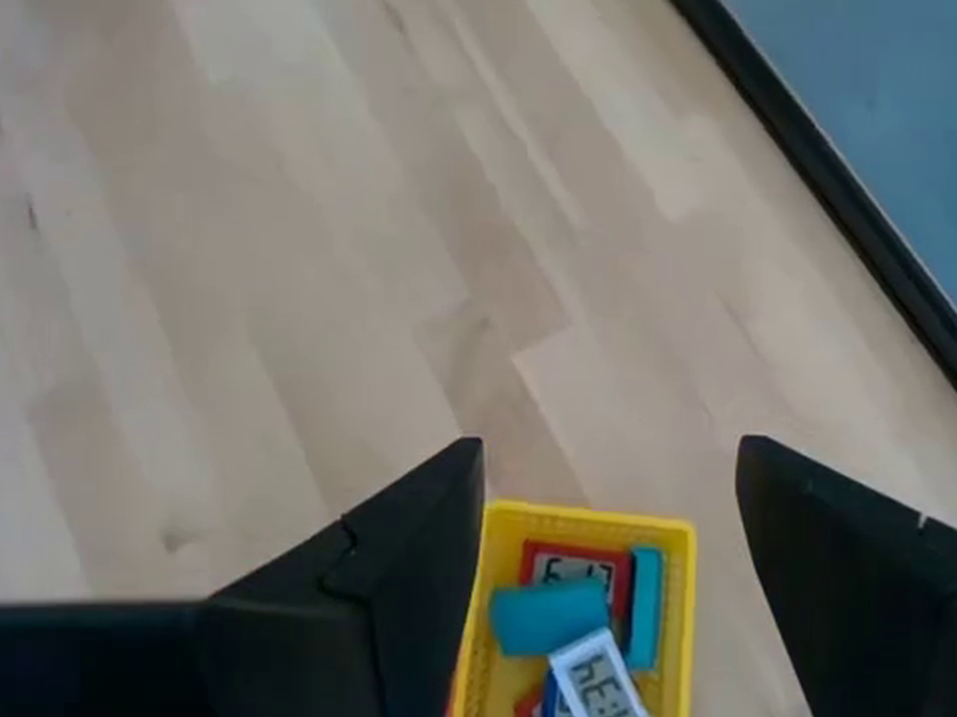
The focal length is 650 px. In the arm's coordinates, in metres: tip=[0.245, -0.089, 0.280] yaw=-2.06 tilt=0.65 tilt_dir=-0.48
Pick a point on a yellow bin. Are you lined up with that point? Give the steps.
Yellow bin: pixel (580, 526)
Spot straight below the gripper: (579, 525)
Offset right in the image ≈ 0.001 m
Offset up in the image ≈ 0.000 m
Image right, in the arm's axes = (cos(yaw), sin(yaw)) = (cos(-2.06), sin(-2.06)) = (-0.470, -0.883)
Image up, in the arm's axes = (-sin(yaw), cos(yaw)) = (0.883, -0.470)
Move = offset right × image right + offset up × image up = 0.001 × (-0.470, -0.883) + 0.000 × (0.883, -0.470) = (0.000, -0.001) m
New position = tip + move = (0.245, -0.089) + (0.000, -0.001) = (0.245, -0.090) m
Distance to move = √(0.000² + (-0.001)²) = 0.001 m
Lined up (within 0.02 m)? 0.001 < 0.02, so yes
